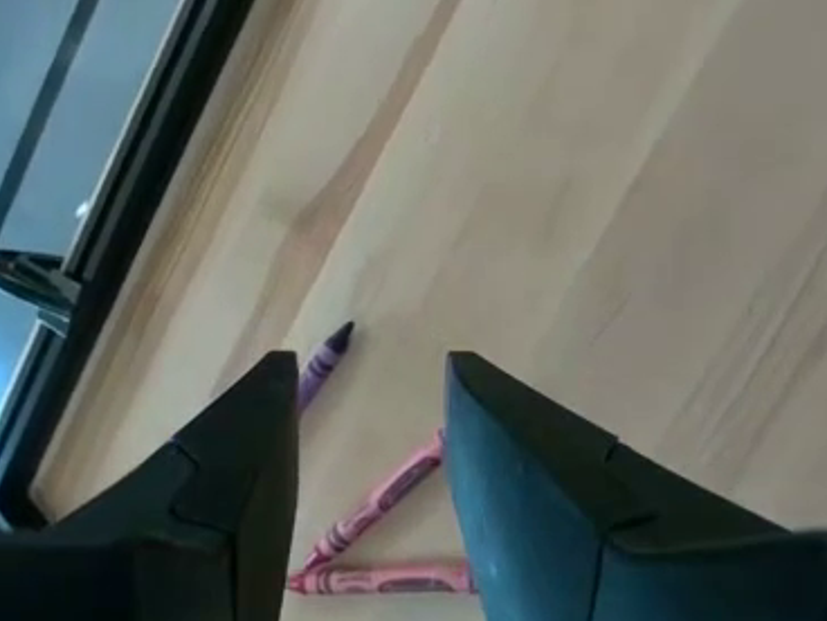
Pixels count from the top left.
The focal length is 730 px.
Laterally, the red crayon near x=425, y=460 lies away from the gripper tips by 29 mm right.
Laterally, the purple crayon near x=331, y=354 lies away from the gripper tips by 4 mm left.
Viewed through the wrist-mounted camera, the red crayon near x=425, y=460 is displaced vertically from the gripper's boresight by 97 mm down.
